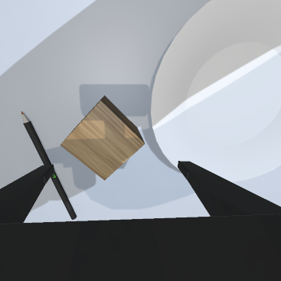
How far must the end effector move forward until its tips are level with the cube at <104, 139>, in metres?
0.020 m.
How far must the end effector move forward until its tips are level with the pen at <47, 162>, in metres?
0.061 m.
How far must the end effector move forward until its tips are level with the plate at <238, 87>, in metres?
0.062 m.
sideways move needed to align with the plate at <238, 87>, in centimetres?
Right 11.8 cm.
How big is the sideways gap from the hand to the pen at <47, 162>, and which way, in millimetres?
Left 74 mm.
